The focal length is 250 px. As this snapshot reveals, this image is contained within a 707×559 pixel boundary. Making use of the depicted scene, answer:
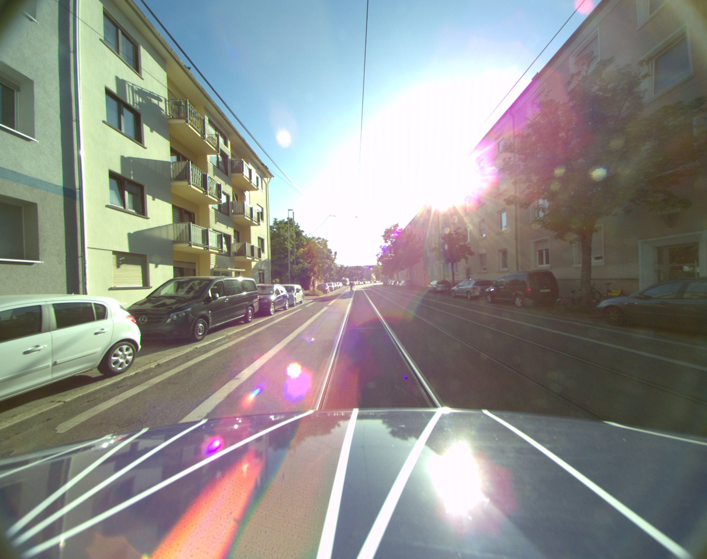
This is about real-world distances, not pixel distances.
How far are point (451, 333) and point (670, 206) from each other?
7580 millimetres

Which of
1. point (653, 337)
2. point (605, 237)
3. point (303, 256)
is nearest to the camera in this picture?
point (653, 337)

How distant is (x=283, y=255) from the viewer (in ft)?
104

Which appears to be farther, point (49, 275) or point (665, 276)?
point (665, 276)

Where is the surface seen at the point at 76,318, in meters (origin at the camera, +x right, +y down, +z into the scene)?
(-4.49, 0.63, 4.12)

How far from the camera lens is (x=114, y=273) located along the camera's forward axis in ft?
28.6

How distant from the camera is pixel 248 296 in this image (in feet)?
33.8

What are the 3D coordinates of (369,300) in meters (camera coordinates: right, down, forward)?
(1.36, 1.76, 21.13)

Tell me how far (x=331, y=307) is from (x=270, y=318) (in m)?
5.01

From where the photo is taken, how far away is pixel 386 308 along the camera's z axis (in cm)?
1451

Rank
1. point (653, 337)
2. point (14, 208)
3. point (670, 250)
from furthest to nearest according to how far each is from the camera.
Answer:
point (670, 250) > point (653, 337) > point (14, 208)

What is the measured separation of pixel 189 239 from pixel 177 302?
527 cm

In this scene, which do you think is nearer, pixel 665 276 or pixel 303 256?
pixel 665 276

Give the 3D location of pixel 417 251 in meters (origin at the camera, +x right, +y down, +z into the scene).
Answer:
(10.75, -4.69, 42.11)

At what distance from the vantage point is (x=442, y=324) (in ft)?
29.9

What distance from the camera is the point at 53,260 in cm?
677

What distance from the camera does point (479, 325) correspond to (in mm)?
8817

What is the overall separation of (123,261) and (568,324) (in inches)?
638

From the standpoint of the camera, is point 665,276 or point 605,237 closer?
point 665,276

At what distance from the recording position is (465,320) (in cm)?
979

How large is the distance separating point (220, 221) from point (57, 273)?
909 cm

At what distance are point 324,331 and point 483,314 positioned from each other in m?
7.50

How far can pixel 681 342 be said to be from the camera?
624cm
